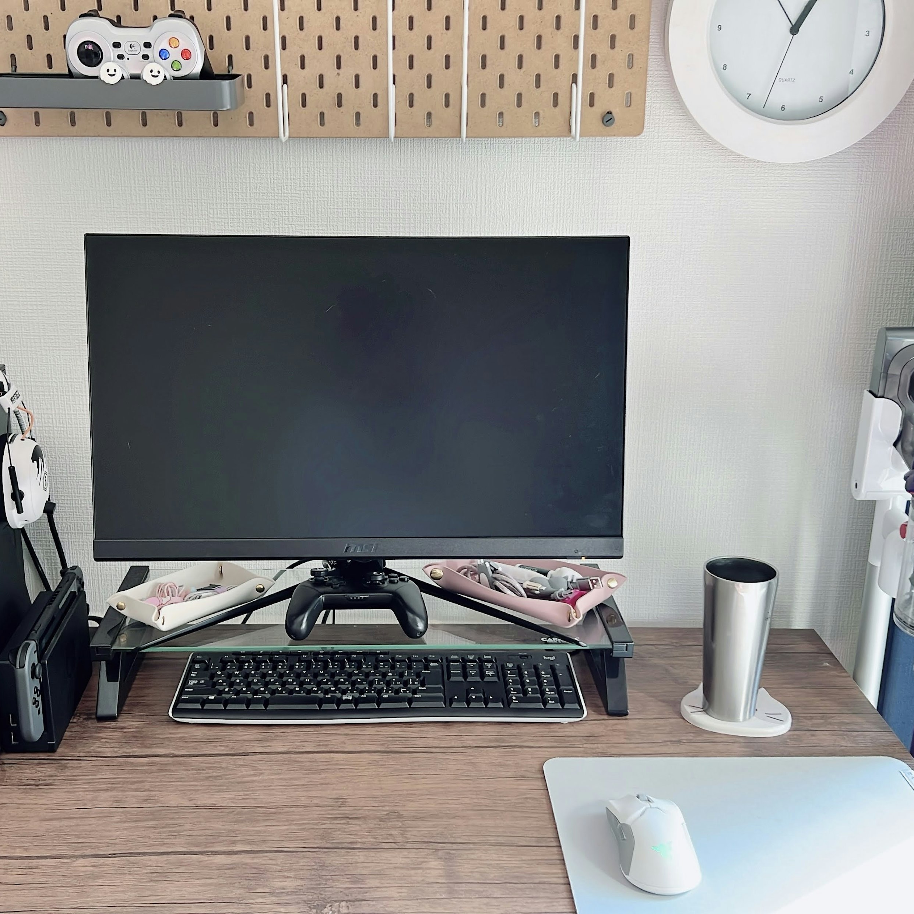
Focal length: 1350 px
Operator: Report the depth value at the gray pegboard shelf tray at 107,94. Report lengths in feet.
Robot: 4.8
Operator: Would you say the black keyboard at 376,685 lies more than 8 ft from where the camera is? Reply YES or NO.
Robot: NO
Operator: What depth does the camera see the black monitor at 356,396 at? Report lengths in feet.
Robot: 4.8
